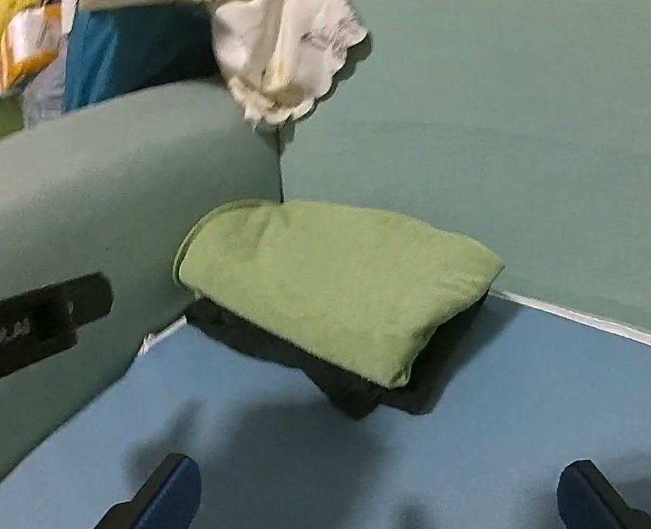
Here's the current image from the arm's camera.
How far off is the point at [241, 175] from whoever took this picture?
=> 52.8 centimeters
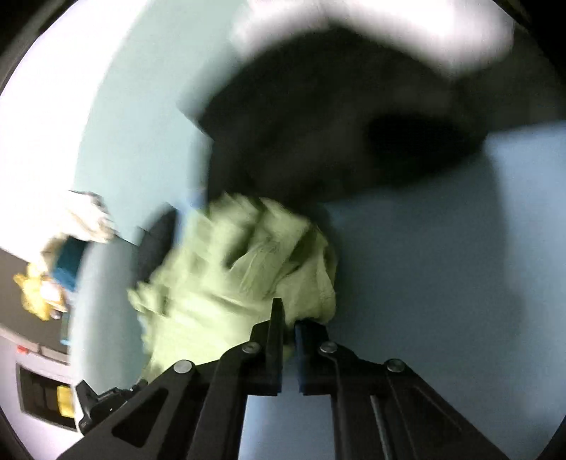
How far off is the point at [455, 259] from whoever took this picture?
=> 11.4 centimeters
